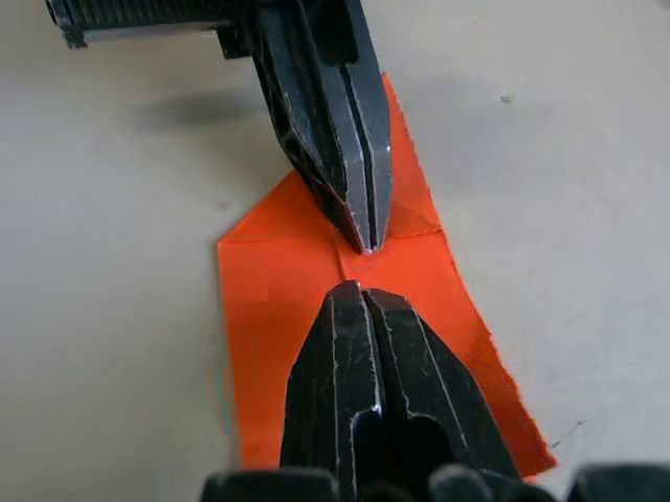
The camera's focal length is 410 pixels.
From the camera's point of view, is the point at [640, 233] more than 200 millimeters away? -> No
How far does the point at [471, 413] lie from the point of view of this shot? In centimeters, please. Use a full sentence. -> Relative to the camera, the point at [471, 413] sits at a depth of 6.1 centimeters.
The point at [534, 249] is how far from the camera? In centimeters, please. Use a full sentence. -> In camera coordinates, the point at [534, 249] has a depth of 14.0 centimeters.
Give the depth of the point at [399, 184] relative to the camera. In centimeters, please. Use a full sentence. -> In camera coordinates, the point at [399, 184] has a depth of 14.5 centimeters.
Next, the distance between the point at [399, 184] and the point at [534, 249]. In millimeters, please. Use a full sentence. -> As the crow flies, the point at [399, 184] to the point at [534, 249] is 52 millimeters.
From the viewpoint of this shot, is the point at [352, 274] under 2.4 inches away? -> No
